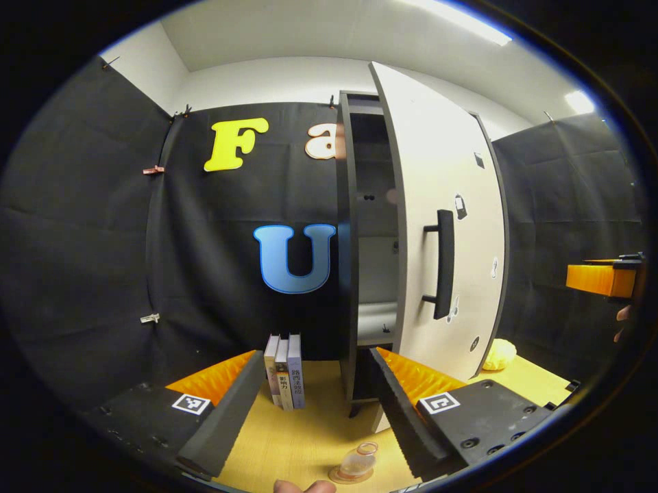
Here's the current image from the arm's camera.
the spot at x=327, y=279 distance to camera: 33.8 inches
the spot at x=212, y=296 distance from lens: 31.0 inches
distance camera to the spot at x=218, y=354: 31.2 inches
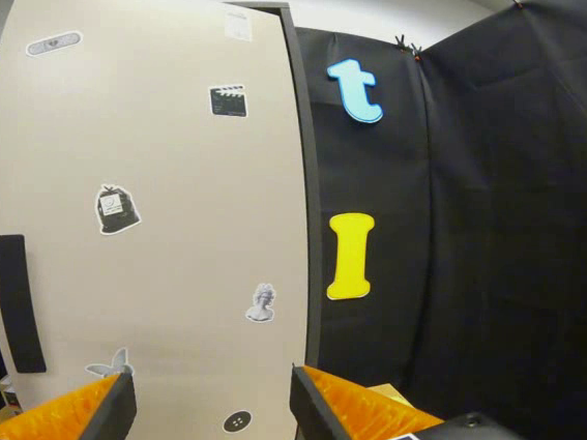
the spot at x=474, y=187 distance to camera: 39.8 inches
the spot at x=314, y=256 distance from lens: 16.1 inches
distance camera to the spot at x=304, y=63: 40.2 inches
